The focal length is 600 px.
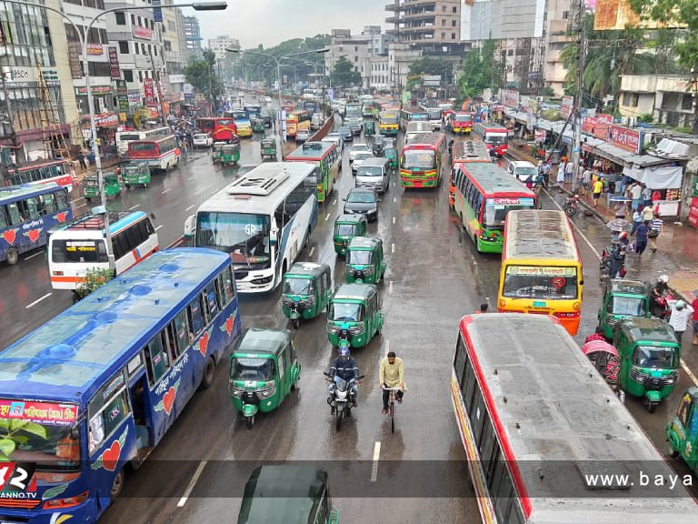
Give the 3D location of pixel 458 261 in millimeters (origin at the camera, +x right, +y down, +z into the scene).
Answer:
(4443, -18, 24276)

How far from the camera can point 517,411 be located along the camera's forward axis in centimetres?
811

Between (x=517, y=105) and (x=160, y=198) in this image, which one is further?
(x=517, y=105)

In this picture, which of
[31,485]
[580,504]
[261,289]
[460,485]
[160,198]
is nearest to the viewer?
[580,504]

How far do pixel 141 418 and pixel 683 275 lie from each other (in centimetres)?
1915

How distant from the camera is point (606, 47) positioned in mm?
49556

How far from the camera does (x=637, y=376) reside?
41.0 feet

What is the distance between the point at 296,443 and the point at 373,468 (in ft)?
5.69

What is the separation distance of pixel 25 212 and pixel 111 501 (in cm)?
1880

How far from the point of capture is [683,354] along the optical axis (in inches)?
614

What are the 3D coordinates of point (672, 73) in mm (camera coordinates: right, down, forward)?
(22775, -13292, 42008)

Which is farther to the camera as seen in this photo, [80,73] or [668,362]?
[80,73]

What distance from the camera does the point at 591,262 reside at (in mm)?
23713

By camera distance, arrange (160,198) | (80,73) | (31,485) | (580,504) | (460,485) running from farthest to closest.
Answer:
(80,73) > (160,198) > (460,485) > (31,485) > (580,504)

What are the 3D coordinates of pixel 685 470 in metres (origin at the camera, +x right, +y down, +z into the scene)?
(5.99, 3.71, 10.60)

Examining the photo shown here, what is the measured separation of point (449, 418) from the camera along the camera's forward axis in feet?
42.1

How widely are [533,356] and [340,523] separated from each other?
4126mm

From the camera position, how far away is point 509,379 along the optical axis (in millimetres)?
8979

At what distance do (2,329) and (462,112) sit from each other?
63.7 metres

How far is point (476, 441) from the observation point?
366 inches

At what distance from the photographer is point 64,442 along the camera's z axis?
28.1 feet

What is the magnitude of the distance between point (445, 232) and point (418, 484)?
63.5 ft

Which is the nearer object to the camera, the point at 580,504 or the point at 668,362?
the point at 580,504
